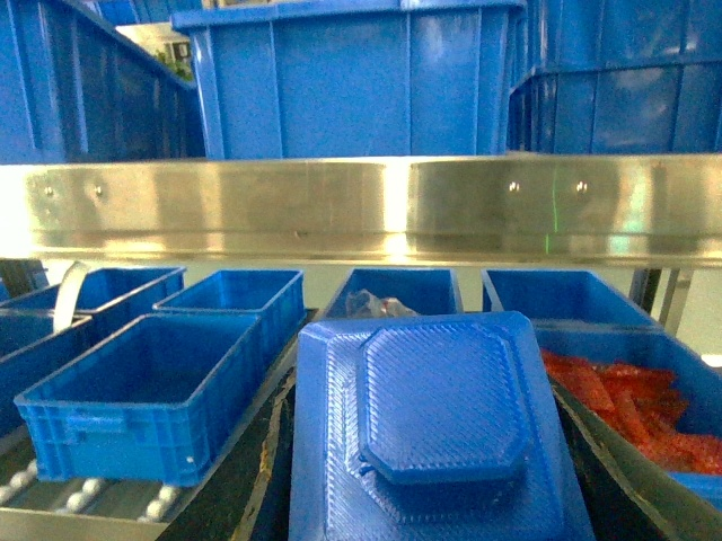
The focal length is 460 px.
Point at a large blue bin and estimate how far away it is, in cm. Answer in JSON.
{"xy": [86, 96], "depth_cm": 50.8}
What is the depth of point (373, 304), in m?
1.264
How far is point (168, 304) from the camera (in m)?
1.284
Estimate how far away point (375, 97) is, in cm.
45.9
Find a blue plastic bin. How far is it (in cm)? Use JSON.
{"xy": [430, 438], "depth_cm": 6.4}
